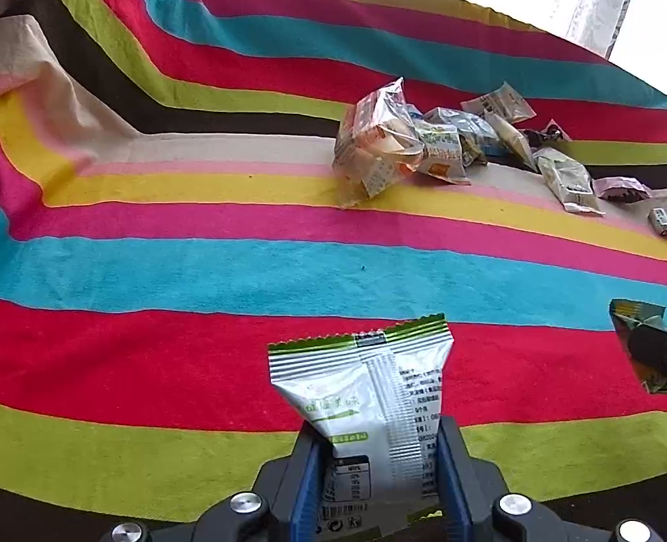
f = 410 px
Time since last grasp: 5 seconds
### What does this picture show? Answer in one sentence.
A gripper holds a white and green snack packet over a colourful striped cloth, with a pile of other small packets lying further back.

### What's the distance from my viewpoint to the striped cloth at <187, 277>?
The striped cloth at <187, 277> sits about 22.8 centimetres away.

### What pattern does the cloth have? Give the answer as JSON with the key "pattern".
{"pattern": "stripes"}

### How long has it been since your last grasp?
It has been 5 seconds since my last grasp.

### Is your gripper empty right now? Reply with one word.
No

